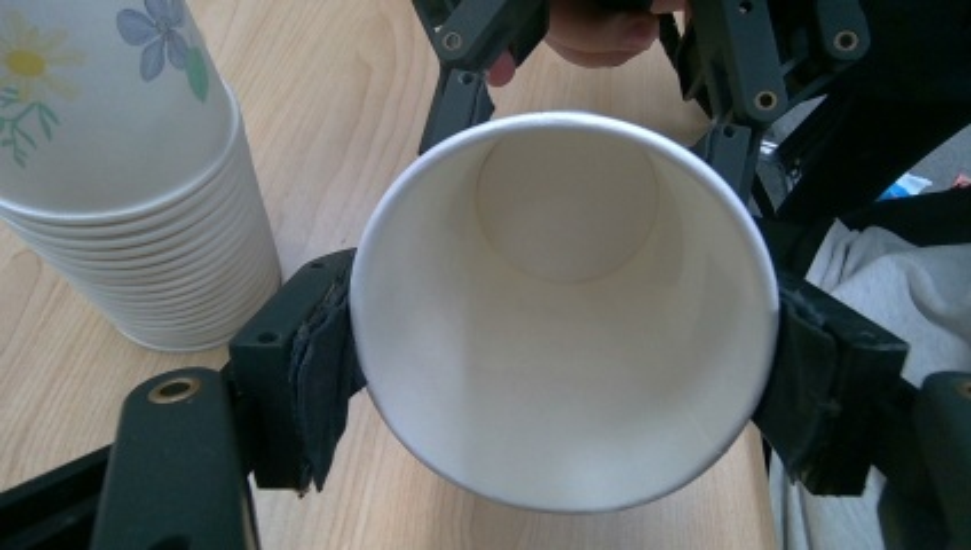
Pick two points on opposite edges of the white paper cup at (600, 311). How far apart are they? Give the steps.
Physical size ≈ 6.8 cm
Endpoints: (353, 311), (777, 311)
Size in the image = 777 - 353 = 424 px
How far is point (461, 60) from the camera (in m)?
0.128
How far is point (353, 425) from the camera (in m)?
0.208
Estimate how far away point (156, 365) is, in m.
0.204
